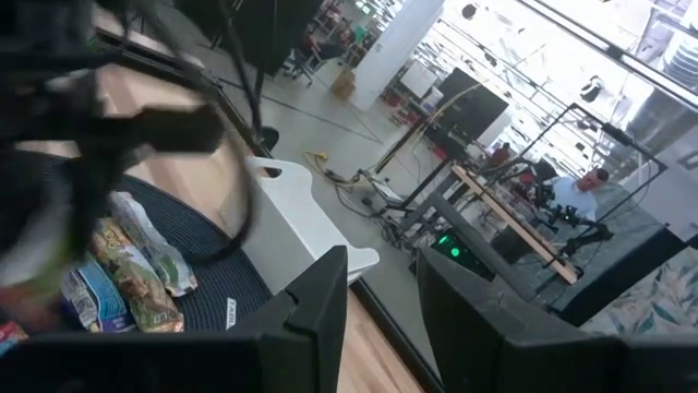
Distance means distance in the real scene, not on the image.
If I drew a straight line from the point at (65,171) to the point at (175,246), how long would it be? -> 187 millimetres
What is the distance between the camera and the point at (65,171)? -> 201 millimetres
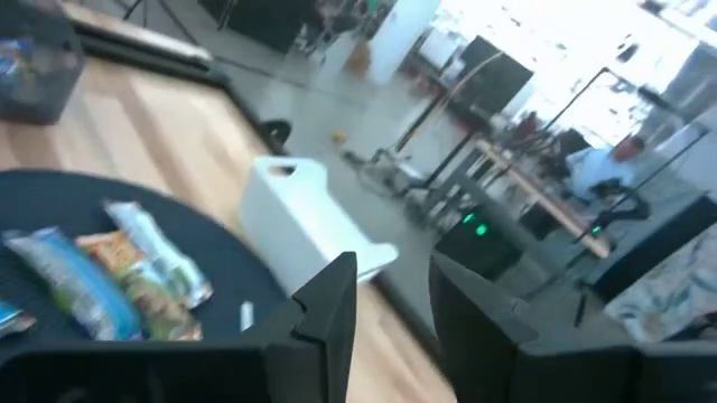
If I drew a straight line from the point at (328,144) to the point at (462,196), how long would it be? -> 1267 millimetres
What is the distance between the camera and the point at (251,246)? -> 453 millimetres
